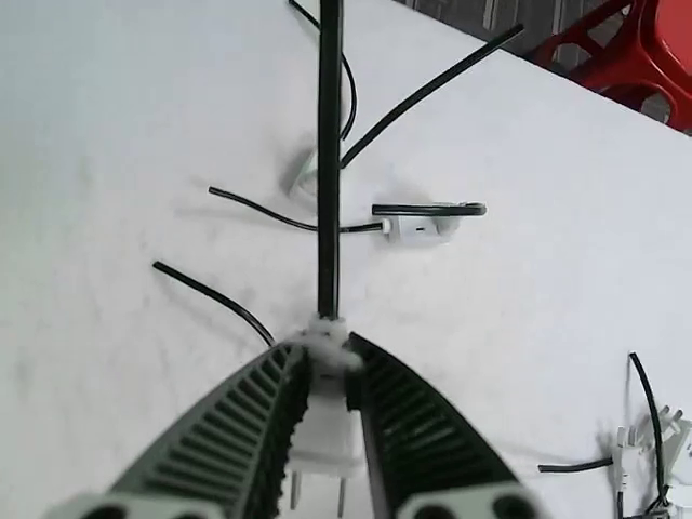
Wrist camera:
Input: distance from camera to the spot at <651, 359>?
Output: approx. 43 cm
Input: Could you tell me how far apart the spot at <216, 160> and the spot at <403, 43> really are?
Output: approx. 17 cm
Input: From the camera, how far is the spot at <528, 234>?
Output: approx. 40 cm
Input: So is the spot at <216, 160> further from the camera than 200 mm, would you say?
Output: yes
